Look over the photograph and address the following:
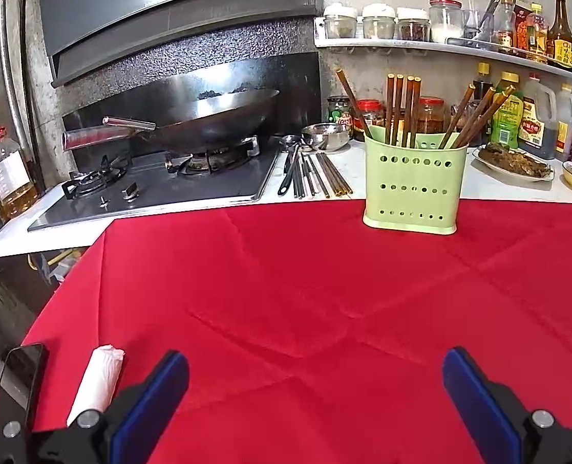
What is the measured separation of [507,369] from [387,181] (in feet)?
0.919

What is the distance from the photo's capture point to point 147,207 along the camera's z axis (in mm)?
613

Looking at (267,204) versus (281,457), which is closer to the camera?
(281,457)

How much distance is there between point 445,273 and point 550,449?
0.335m

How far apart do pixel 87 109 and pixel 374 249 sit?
1084mm

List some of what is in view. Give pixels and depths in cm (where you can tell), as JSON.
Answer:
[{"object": "wok", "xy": [213, 119], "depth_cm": 58.1}, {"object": "light green perforated utensil holder", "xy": [410, 185], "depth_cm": 40.1}, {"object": "phone", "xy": [26, 372]}, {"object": "gas stove", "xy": [152, 188], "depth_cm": 69.8}, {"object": "red tablecloth", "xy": [326, 321], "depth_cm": 31.3}]

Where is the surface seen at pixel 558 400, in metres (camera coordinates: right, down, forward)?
(0.248, 0.148, 0.175)

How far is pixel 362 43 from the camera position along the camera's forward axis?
0.642 m

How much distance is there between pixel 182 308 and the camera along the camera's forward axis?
0.355 m

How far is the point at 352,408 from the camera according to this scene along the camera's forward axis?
8.89 inches

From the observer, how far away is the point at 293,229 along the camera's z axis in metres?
0.470

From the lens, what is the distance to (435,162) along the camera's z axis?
376 mm

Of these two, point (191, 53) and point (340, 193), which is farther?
point (191, 53)

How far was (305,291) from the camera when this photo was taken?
356 mm

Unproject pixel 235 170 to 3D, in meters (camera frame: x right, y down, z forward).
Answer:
(-0.115, -0.140, 0.704)

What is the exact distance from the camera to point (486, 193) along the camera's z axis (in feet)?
1.719

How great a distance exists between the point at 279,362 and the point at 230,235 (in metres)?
0.245
